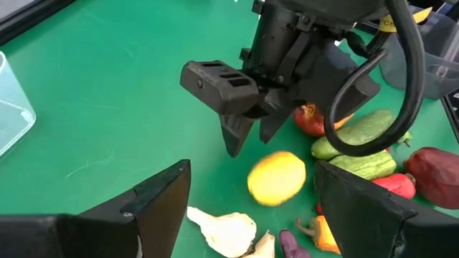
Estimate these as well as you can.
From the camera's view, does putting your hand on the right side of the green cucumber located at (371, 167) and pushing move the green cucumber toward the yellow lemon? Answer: yes
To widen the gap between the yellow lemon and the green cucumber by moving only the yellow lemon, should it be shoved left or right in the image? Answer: left
